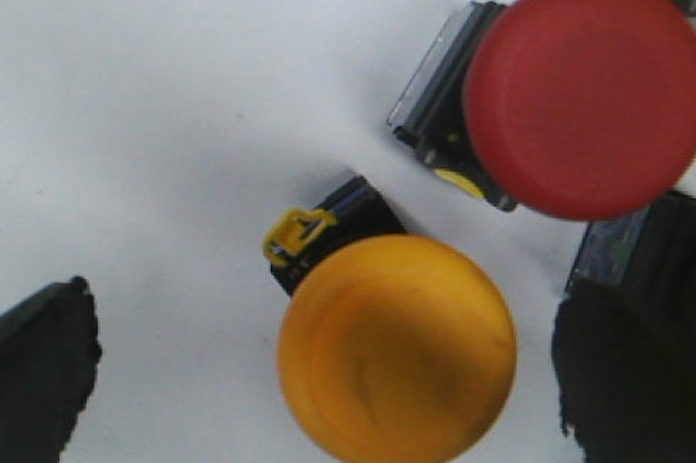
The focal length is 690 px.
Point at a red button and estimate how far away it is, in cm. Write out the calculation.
Location: (588, 87)
Edges: (501, 185), (676, 9)
Span in the image = sqrt((676 - 501)^2 + (185 - 9)^2) = 248 px
Physical span ≈ 3.8 cm
Distance from the camera = focal length * physical span / span in the image = 690 * 3.8 / 248 = 10.6 cm
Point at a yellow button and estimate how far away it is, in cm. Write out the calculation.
Location: (396, 341)
Edges: (278, 353), (515, 353)
Span in the image = 515 - 278 = 237 px
Physical span ≈ 3.8 cm
Distance from the camera = focal length * physical span / span in the image = 690 * 3.8 / 237 = 11.1 cm
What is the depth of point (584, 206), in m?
0.110
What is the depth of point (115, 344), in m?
0.181
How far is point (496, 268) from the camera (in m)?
0.187
